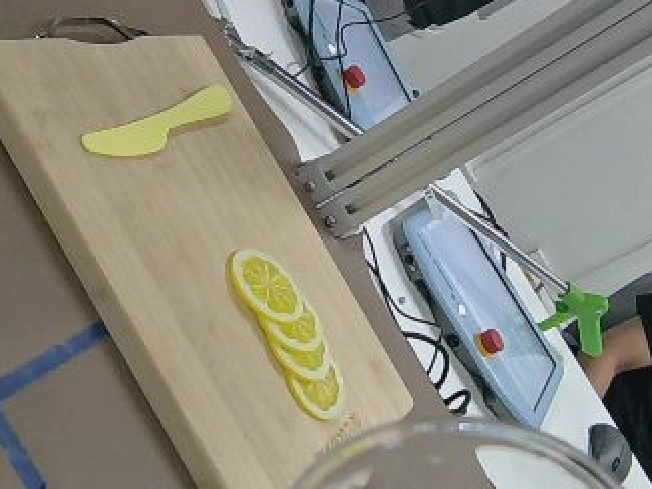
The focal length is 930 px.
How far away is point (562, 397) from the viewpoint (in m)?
1.314

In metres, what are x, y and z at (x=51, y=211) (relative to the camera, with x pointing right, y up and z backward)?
(-0.148, 0.018, -0.508)

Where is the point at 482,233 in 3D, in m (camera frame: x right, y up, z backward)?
(0.205, 0.014, -1.204)

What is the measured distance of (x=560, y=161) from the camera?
8.513 ft

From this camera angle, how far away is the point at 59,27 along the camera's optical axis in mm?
602

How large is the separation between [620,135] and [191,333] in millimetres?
2192

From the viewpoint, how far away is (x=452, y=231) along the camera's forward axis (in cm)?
120.6

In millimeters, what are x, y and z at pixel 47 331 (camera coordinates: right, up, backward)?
(-140, -44, -478)

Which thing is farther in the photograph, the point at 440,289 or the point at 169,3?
the point at 440,289

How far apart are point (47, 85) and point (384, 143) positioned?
271 millimetres

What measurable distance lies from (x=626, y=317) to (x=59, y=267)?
1.453 meters

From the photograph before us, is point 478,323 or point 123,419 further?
point 478,323

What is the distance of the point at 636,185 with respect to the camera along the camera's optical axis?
99.62 inches

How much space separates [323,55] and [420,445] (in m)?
1.018

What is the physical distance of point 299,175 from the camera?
74.9cm

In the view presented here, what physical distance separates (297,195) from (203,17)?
0.569ft

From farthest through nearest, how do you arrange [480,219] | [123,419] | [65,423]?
1. [480,219]
2. [123,419]
3. [65,423]

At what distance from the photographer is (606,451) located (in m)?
1.298

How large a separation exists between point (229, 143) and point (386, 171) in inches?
5.03

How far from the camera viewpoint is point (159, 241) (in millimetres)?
555

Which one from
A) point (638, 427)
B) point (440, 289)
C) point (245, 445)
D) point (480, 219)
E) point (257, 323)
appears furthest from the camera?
point (638, 427)

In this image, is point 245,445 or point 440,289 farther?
point 440,289

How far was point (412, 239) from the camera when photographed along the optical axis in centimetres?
109.6
